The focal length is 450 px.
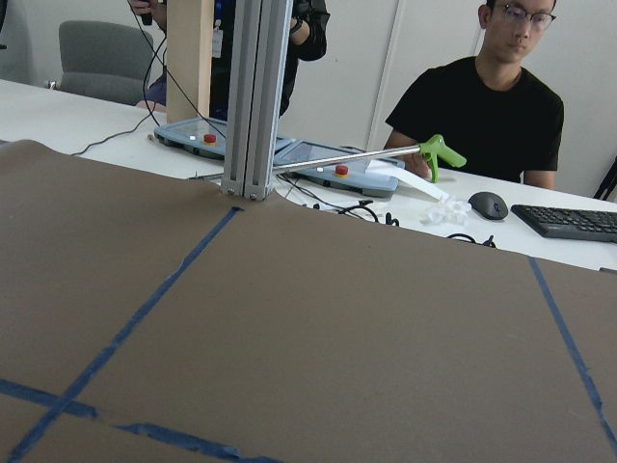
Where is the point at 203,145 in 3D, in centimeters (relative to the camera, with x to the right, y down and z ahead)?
(-24.8, -19.8, 104.2)

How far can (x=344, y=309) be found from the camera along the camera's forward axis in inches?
17.33

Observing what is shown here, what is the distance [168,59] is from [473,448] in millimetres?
1186

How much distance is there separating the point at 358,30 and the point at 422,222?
65.97 inches

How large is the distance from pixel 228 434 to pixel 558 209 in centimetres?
100.4

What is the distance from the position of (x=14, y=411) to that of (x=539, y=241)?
0.91m

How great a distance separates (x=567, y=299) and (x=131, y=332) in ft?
1.56

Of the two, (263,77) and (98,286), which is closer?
(98,286)

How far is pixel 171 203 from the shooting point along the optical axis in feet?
1.93

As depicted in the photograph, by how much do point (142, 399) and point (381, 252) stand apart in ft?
1.09

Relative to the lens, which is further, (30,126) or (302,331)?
(30,126)

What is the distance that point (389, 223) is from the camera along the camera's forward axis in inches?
27.26

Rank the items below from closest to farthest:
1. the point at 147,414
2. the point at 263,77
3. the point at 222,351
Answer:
the point at 147,414
the point at 222,351
the point at 263,77

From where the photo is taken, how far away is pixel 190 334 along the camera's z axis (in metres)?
0.38

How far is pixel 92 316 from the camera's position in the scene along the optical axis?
0.38 meters

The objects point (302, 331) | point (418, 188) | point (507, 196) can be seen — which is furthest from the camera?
point (507, 196)

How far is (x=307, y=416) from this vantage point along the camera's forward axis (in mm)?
319

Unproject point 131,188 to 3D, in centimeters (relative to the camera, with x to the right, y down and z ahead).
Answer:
(-24.4, -5.7, 61.0)

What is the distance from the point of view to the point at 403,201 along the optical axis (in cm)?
100.0

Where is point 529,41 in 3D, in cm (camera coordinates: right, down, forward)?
(60.1, -51.4, 121.6)

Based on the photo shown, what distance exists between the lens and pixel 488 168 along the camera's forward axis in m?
1.36

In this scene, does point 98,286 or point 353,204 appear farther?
point 353,204

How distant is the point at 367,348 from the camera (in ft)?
1.29
